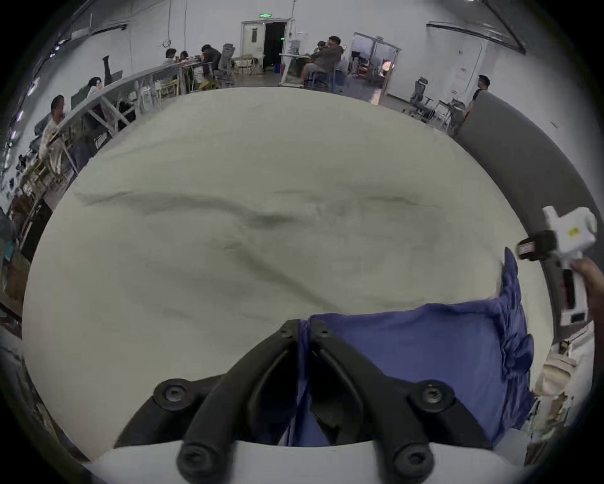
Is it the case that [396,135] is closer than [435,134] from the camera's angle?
Yes

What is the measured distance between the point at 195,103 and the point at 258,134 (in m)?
0.54

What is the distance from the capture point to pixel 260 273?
0.19 m

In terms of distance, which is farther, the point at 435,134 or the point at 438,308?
the point at 435,134

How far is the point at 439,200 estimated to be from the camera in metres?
0.32

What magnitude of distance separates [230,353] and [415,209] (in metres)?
0.36

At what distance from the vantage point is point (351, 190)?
286 mm

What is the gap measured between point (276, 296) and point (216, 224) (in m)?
0.12

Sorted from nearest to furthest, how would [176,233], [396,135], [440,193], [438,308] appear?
[438,308] < [176,233] < [440,193] < [396,135]

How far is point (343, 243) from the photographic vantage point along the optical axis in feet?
0.74

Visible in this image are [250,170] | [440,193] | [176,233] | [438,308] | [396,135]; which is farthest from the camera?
[396,135]

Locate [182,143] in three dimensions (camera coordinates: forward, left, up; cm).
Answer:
(32.4, 28.6, 23.7)

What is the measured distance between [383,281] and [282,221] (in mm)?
151

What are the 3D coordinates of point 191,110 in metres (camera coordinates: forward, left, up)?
(0.471, 0.422, 0.499)

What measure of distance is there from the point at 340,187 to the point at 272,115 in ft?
1.20

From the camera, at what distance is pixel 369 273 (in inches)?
8.19

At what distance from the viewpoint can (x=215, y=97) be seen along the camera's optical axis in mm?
584

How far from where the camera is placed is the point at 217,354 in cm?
13.9

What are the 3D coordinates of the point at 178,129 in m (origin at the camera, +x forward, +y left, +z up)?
(0.373, 0.361, 0.330)

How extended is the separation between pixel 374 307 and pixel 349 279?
0.04 m

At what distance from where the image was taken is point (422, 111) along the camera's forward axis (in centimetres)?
311.6

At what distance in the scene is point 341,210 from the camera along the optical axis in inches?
10.15
